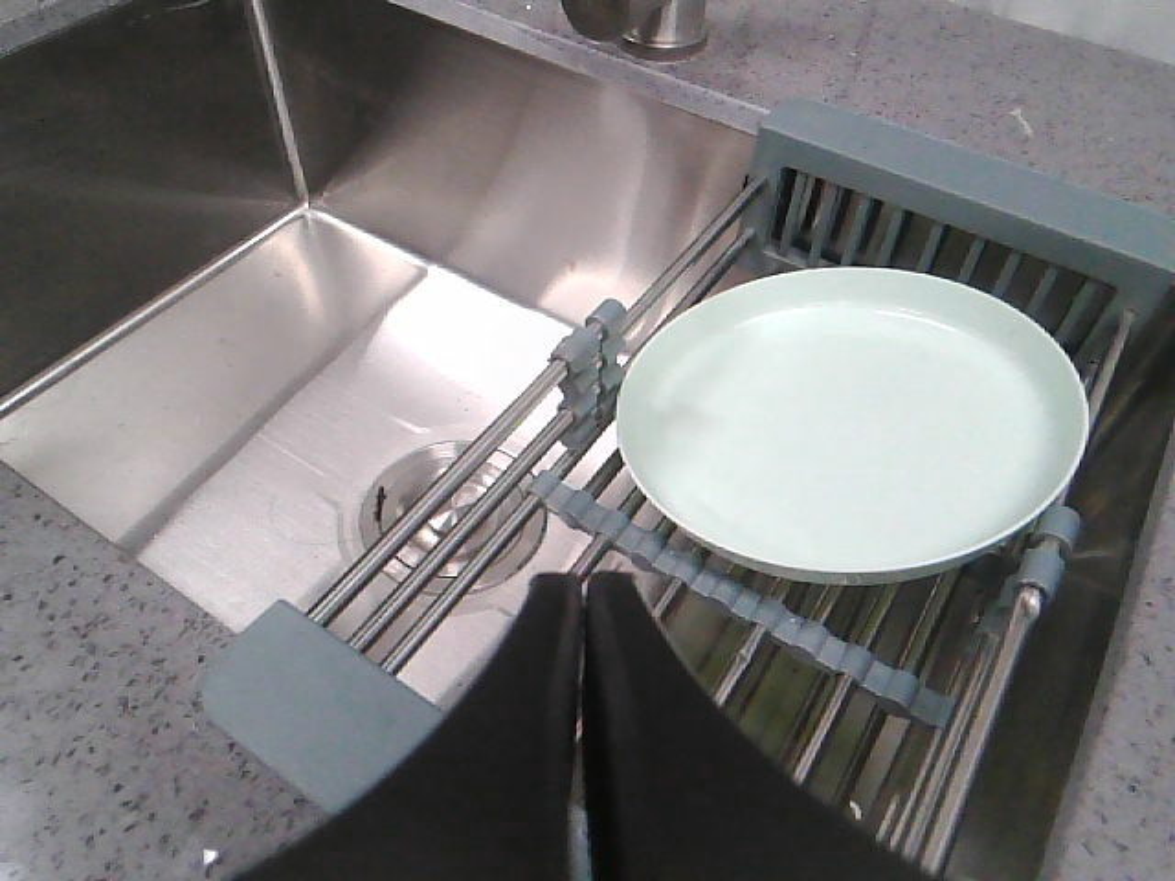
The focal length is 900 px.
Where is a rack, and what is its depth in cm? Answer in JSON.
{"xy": [735, 588], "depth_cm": 36.3}
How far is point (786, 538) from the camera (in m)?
0.351
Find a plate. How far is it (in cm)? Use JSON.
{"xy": [849, 410], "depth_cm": 40.0}
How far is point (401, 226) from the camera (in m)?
0.693
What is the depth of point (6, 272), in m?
0.562
